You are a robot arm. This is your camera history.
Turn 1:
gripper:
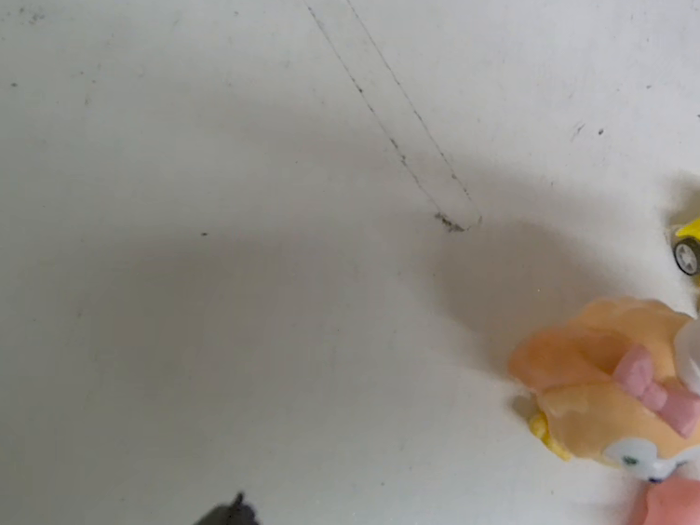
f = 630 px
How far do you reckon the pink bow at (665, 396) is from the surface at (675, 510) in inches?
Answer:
2.6 inches.
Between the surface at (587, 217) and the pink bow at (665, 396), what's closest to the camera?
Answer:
The pink bow at (665, 396).
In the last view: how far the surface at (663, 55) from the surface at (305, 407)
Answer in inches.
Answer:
6.8 inches.
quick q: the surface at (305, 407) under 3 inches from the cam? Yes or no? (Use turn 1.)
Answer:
No.
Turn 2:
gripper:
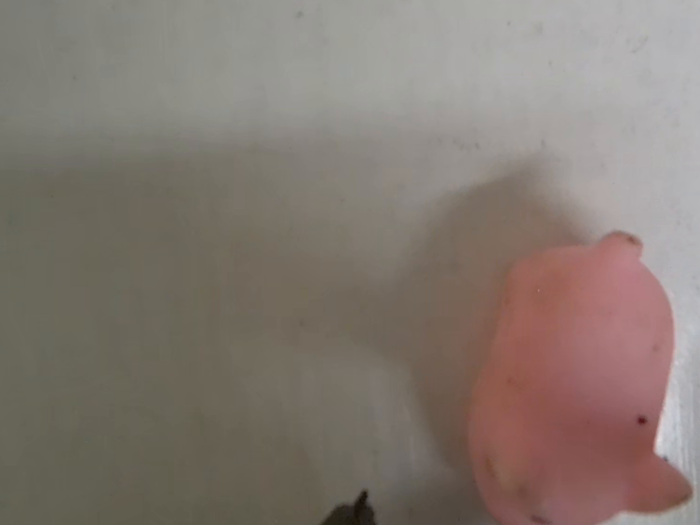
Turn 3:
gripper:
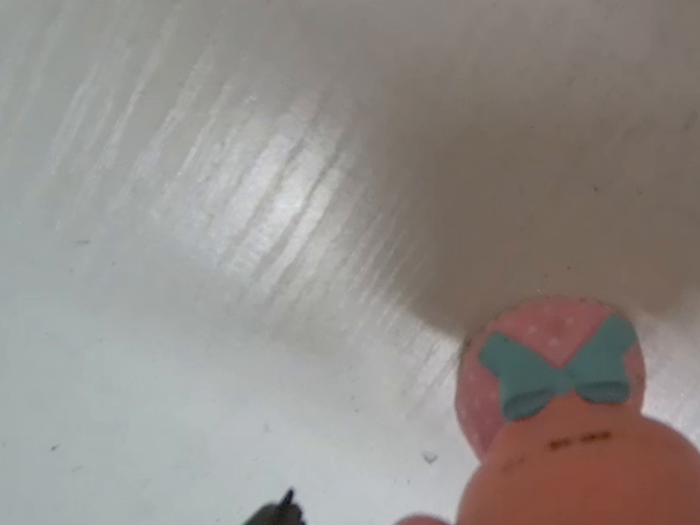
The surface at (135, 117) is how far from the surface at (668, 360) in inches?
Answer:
4.2 inches.
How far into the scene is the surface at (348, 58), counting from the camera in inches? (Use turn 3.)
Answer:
4.2 inches.
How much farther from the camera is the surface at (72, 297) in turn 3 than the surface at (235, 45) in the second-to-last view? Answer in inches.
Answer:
1.3 inches.
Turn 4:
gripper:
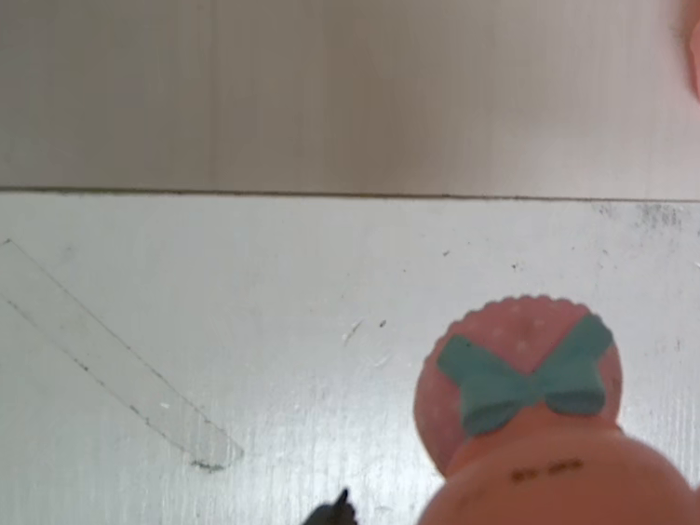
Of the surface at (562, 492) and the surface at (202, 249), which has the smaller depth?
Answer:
The surface at (562, 492).
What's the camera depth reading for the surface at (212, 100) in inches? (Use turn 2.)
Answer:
4.1 inches.
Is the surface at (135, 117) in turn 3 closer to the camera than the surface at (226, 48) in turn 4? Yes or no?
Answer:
Yes.
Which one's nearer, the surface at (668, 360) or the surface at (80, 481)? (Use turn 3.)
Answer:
The surface at (668, 360).
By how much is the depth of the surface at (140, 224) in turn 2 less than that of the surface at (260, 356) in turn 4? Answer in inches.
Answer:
4.6 inches.
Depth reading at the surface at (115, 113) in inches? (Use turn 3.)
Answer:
4.7 inches.
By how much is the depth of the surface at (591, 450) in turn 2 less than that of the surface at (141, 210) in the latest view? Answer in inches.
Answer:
4.9 inches.
